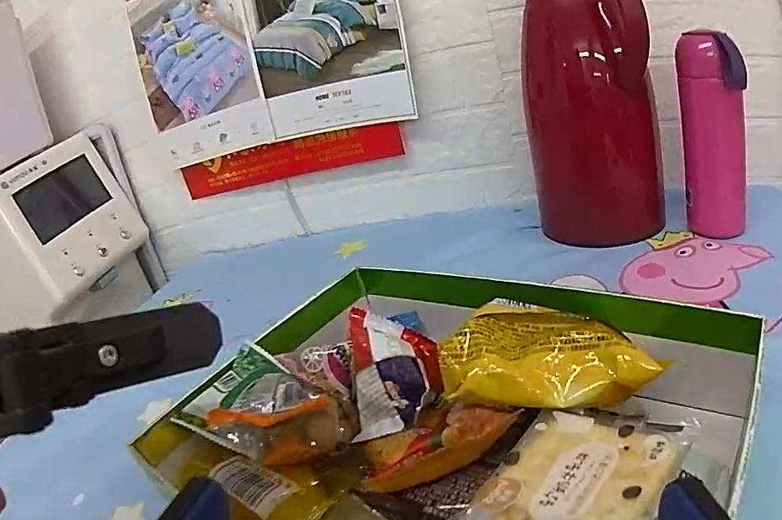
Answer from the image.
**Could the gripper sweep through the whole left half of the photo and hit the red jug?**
no

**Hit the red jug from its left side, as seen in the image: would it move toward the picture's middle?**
no

